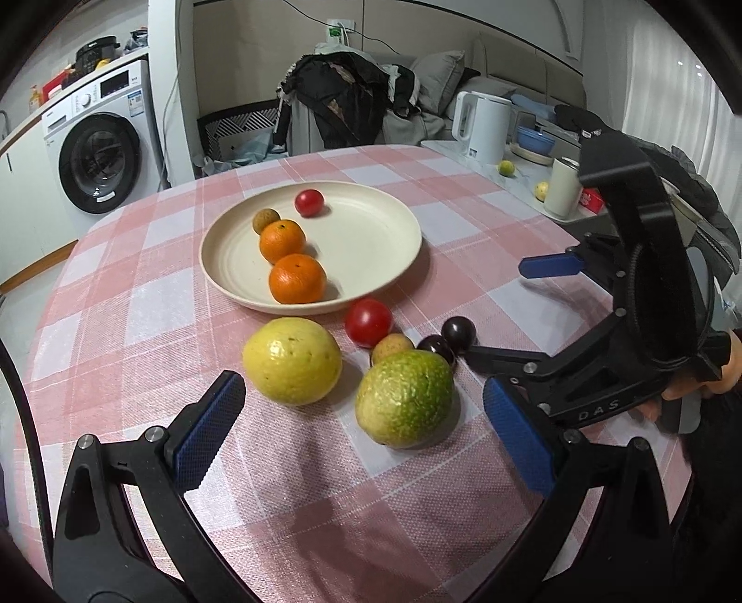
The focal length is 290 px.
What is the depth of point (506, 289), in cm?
22.9
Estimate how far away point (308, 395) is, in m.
0.13
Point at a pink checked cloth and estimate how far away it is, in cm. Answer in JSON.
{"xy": [139, 316], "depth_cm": 19.2}
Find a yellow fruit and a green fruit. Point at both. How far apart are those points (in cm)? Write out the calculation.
Yellow fruit: pixel (292, 361), depth: about 12.6 cm
Green fruit: pixel (405, 398), depth: about 11.4 cm
Offset in the image plane: about 5.2 cm
Depth offset = 12.6 - 11.4 = 1.2 cm
Straight-line distance = sqrt(offset in the image plane^2 + depth offset^2) = sqrt(5.2^2 + 1.2^2) = 5.3 cm
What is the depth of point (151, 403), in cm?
14.0
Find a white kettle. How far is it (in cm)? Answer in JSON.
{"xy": [482, 128], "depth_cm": 69.3}
